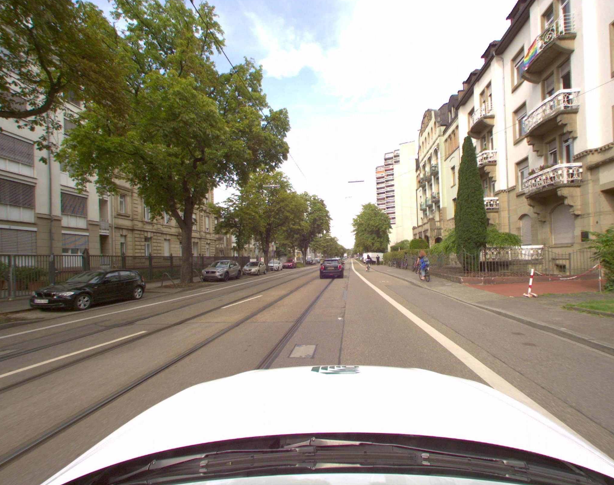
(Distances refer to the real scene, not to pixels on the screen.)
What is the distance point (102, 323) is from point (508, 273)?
16.5 metres

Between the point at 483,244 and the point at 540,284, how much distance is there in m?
3.81

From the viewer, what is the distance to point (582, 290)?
8847 mm

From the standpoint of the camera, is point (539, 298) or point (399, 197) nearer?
point (539, 298)

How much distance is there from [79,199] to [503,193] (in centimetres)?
3183

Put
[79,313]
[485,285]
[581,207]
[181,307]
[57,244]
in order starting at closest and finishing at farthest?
[181,307], [79,313], [485,285], [581,207], [57,244]

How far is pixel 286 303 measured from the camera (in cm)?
987

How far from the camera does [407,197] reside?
61629mm

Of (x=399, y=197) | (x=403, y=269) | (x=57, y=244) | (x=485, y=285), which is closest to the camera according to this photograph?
(x=485, y=285)

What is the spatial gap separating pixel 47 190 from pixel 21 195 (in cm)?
524

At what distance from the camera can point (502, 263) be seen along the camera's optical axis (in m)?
16.5

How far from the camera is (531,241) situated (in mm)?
17634

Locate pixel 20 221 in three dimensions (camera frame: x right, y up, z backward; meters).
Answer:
(-17.99, 1.26, -20.19)

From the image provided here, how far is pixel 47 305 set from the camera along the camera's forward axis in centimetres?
1079

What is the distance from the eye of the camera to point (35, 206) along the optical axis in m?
21.1

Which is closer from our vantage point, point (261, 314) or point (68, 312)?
point (261, 314)

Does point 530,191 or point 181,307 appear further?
point 530,191

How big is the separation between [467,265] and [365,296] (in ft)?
24.2

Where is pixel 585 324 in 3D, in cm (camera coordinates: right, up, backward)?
(545, -158, -518)

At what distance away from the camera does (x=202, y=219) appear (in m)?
42.2

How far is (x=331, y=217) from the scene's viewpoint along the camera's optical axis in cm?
7022

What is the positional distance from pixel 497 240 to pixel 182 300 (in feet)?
50.8

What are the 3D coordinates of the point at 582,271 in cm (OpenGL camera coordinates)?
(1308, -136, -1272)
